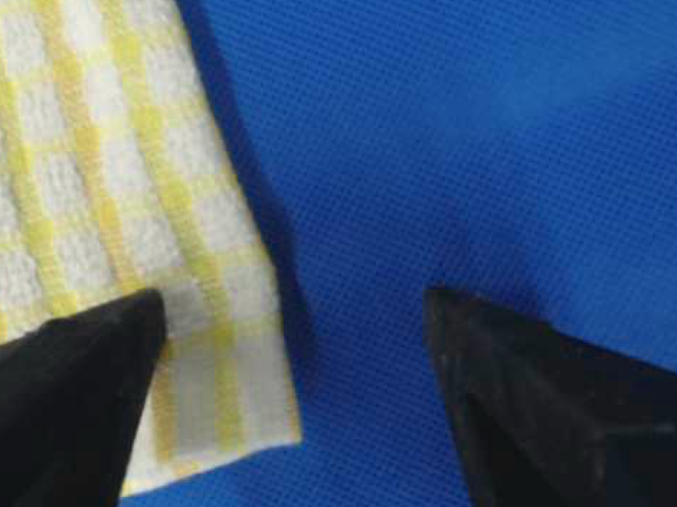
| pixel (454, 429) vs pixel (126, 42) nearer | pixel (454, 429) |
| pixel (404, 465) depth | 164 mm |
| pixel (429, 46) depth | 165 mm |
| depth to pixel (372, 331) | 165 mm |
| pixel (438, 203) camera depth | 165 mm |
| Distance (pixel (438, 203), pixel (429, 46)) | 27 mm |
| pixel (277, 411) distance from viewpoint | 157 mm |
